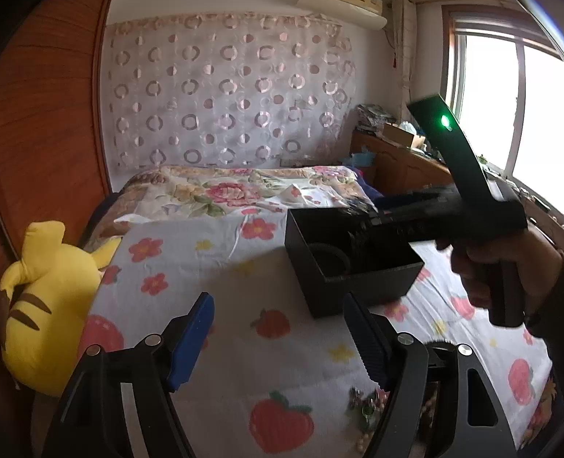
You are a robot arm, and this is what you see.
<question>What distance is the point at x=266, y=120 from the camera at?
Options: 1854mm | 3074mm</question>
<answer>1854mm</answer>
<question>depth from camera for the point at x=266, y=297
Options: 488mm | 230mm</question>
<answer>230mm</answer>
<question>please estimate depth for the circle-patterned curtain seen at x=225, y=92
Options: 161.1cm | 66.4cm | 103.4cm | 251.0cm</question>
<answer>161.1cm</answer>
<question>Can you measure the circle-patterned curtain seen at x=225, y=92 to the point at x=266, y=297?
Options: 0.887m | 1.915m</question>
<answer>1.915m</answer>
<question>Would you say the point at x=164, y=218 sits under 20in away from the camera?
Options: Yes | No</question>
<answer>No</answer>
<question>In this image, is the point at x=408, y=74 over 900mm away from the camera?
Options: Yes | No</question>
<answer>Yes</answer>
